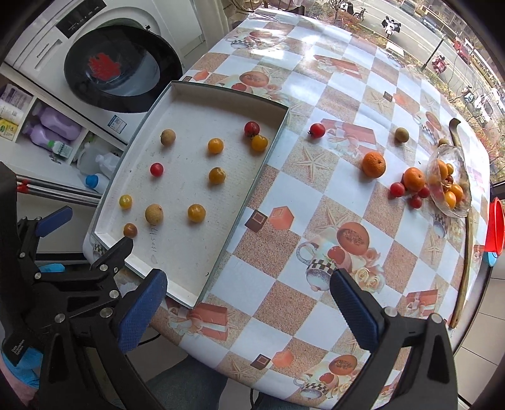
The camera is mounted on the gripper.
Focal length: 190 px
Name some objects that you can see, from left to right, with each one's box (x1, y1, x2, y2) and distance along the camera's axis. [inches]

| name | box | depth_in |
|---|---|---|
| white shallow box | [92, 81, 288, 308] | 10.4 |
| brown round fruit | [145, 204, 163, 226] | 9.4 |
| red cherry tomato | [150, 163, 164, 177] | 10.0 |
| brown round fruit | [160, 129, 176, 146] | 10.0 |
| brown round fruit | [187, 204, 206, 223] | 9.5 |
| brown round fruit | [208, 167, 226, 184] | 9.5 |
| red cherry tomato | [244, 121, 260, 138] | 9.6 |
| yellow cherry tomato | [251, 135, 268, 152] | 9.6 |
| red cherry tomato | [308, 123, 326, 138] | 9.4 |
| brown round fruit | [362, 151, 386, 178] | 8.5 |
| red cherry tomato | [390, 182, 405, 197] | 8.6 |
| brown round fruit | [395, 127, 409, 143] | 8.8 |

